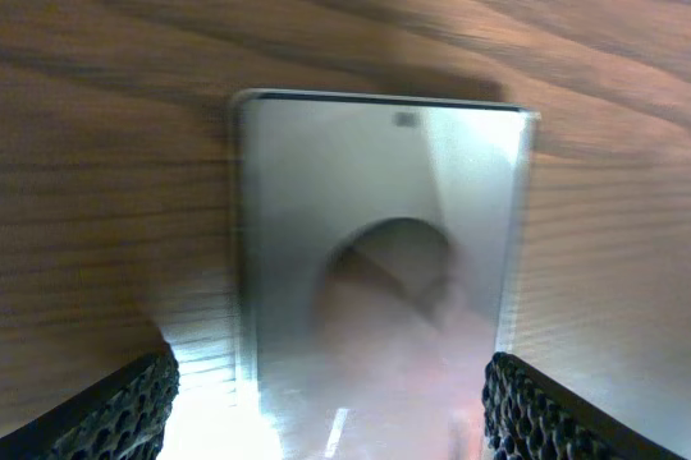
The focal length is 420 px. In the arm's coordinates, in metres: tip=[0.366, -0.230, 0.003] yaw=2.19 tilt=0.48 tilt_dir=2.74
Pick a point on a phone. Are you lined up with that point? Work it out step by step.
Phone: at (383, 176)
Going straight down, the gripper lands at: (304, 350)
Error right in the image ≈ 0.021 m
Error up in the image ≈ 0.044 m
Image right, in the arm's axes = (cos(yaw), sin(yaw)) = (cos(2.19), sin(2.19)) = (-0.580, 0.814)
Image up, in the arm's axes = (-sin(yaw), cos(yaw)) = (-0.814, -0.580)
Move = error right · image right + error up · image up = 0.021 · (-0.580, 0.814) + 0.044 · (-0.814, -0.580) = (-0.048, -0.008) m
New position = tip + move = (0.366, -0.230) + (-0.048, -0.008) = (0.318, -0.238) m
Length of the move = √((-0.048)² + (-0.008)²) = 0.049 m
Lined up (within 0.02 m)? 0.049 ≥ 0.02, so no
